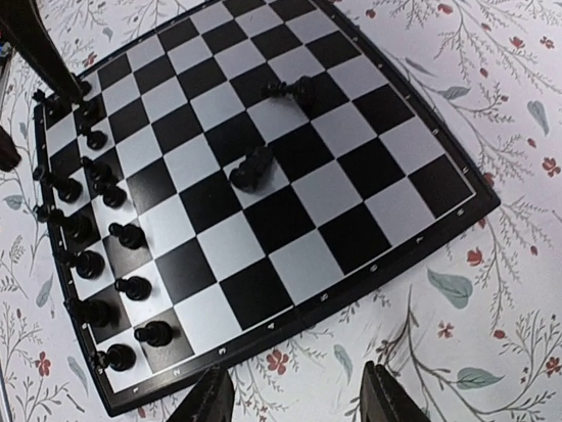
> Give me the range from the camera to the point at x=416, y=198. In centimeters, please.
19.5 cm
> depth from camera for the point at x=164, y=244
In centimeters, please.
20.6 cm
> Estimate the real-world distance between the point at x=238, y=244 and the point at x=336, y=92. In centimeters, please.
11.9 cm
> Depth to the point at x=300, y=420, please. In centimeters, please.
18.0 cm
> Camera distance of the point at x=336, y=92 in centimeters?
22.4 cm
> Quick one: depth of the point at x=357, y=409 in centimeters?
17.8 cm
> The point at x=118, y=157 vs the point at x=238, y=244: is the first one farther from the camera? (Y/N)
Y
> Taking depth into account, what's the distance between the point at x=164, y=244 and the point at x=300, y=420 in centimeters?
13.5 cm
